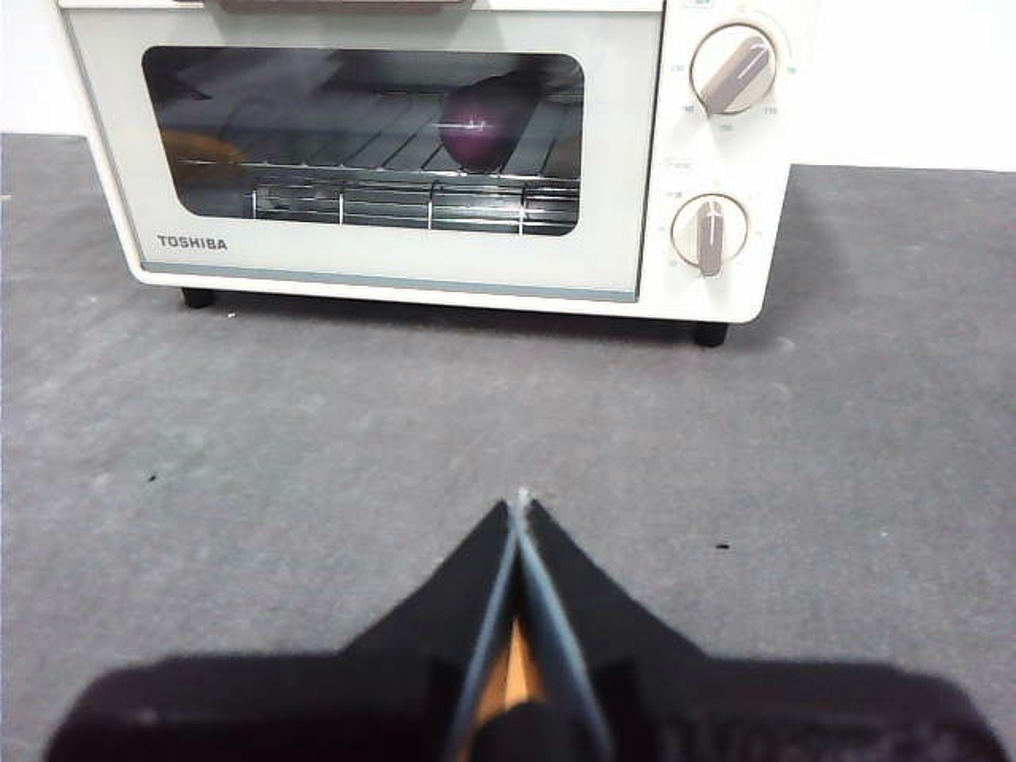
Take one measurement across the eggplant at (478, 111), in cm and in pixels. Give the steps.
Physical span: about 3.9 cm
Edges: (449, 96), (522, 135)
Apparent span = sqrt((522 - 449)^2 + (135 - 96)^2) = 83 px
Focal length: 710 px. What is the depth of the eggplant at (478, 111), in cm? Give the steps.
Distance = focal length * physical span / apparent span = 710 * 3.9 / 83 = 33.4 cm
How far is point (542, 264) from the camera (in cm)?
38.3
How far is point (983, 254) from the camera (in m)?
0.52
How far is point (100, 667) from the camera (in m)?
0.24
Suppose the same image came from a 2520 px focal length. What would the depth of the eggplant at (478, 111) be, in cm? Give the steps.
Distance = focal length * physical span / apparent span = 2520 * 3.9 / 83 = 118.4 cm
